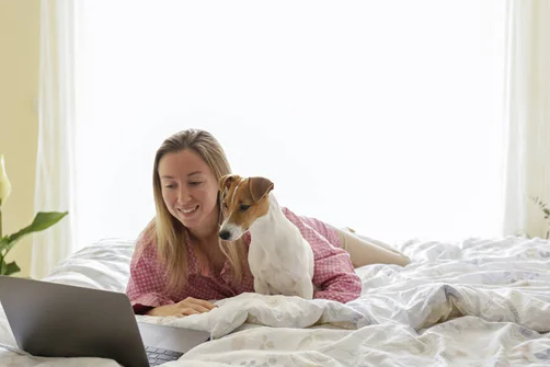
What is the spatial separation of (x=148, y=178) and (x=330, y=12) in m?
1.43

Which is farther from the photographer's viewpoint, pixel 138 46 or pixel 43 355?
pixel 138 46

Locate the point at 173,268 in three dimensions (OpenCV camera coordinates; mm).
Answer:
(-270, 227, 1702)

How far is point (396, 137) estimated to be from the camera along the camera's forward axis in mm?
3756

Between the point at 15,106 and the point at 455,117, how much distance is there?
2520 millimetres

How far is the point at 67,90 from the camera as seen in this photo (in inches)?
135

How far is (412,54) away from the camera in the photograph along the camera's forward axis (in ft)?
12.2

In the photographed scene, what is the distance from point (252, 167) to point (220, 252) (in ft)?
6.42

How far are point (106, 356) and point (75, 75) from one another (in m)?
2.57

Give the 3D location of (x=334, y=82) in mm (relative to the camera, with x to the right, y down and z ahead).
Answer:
(348, -587, 3704)

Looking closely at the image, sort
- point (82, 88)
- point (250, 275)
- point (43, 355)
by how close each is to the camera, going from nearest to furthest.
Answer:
point (43, 355) → point (250, 275) → point (82, 88)

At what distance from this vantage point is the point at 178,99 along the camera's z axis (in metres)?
3.71

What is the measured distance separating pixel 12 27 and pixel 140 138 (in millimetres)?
930

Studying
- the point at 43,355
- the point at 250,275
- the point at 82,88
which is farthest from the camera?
the point at 82,88

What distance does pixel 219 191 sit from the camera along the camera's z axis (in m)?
1.68

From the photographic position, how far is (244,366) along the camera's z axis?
1.17 metres

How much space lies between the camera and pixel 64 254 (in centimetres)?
346

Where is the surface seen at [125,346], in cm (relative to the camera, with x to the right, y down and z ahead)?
(-27, 30, 116)

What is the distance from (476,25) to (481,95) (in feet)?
1.33

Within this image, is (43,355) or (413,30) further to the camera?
(413,30)

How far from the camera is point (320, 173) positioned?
376 cm

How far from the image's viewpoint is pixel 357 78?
3.71 m

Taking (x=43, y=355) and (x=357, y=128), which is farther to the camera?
(x=357, y=128)
